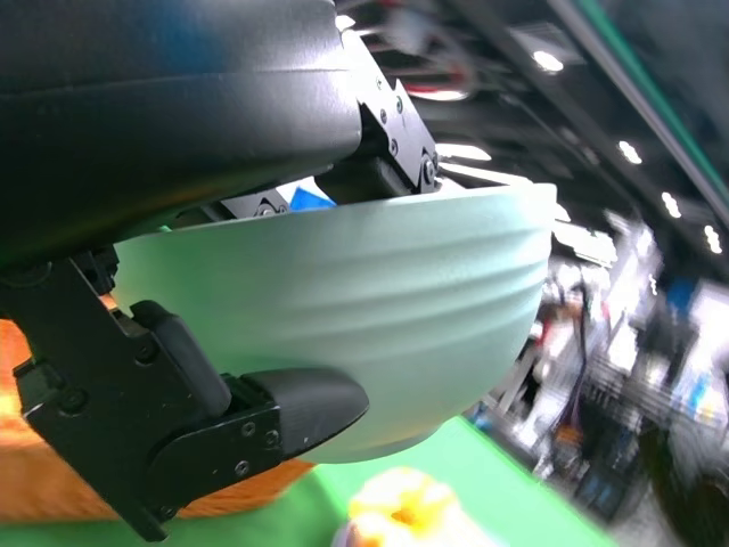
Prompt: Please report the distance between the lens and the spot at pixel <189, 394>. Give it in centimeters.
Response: Approximately 7.0 cm

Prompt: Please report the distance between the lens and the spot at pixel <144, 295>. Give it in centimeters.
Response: Approximately 10.4 cm

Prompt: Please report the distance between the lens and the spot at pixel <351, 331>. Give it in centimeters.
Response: Approximately 9.9 cm

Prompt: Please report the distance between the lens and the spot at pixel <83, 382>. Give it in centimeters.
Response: Approximately 6.1 cm

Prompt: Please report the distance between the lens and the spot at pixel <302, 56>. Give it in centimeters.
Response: Approximately 6.1 cm

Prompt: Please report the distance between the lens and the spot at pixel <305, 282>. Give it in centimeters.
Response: Approximately 9.4 cm

